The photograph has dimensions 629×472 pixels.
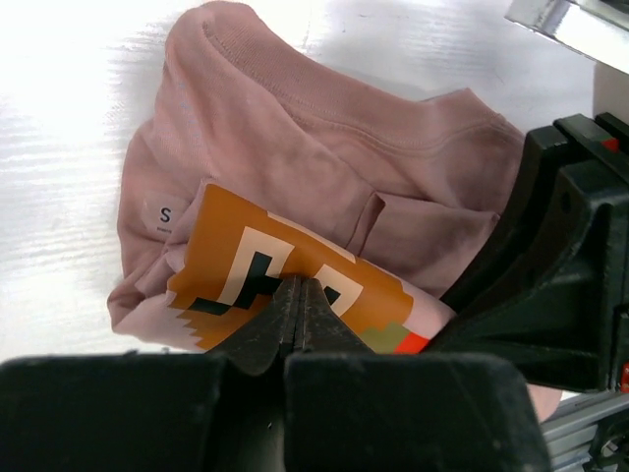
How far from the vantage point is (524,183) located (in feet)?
0.515

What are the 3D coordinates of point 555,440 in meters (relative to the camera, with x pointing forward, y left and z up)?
(0.395, -0.248, -0.206)

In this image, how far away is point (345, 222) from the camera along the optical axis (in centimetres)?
20.4

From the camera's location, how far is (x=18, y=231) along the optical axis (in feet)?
0.533

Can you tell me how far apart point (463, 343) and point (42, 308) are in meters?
0.194

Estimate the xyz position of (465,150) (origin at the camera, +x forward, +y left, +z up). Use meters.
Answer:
(0.216, -0.083, 0.051)

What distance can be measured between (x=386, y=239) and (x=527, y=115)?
0.388 feet

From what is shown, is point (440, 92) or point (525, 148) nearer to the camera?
point (525, 148)

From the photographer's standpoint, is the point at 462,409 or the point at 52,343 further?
the point at 52,343

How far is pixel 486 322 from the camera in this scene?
16.2 cm

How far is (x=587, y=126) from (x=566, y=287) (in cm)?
5.9

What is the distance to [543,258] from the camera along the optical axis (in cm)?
14.1

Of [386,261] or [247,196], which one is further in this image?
[386,261]

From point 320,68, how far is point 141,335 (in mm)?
137

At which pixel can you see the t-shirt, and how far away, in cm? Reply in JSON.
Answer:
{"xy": [324, 147], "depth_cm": 18.3}

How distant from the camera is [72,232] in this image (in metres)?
0.170

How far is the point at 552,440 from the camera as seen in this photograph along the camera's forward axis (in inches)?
15.47

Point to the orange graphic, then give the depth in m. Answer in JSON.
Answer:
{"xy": [247, 256], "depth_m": 0.137}

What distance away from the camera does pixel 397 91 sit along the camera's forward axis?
0.198 metres
